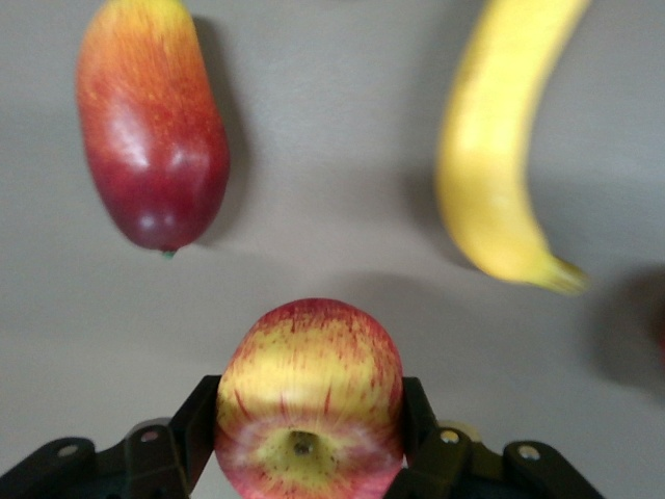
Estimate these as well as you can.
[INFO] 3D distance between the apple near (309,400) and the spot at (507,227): 13cm
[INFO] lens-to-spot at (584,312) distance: 23cm
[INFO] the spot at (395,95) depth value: 22cm
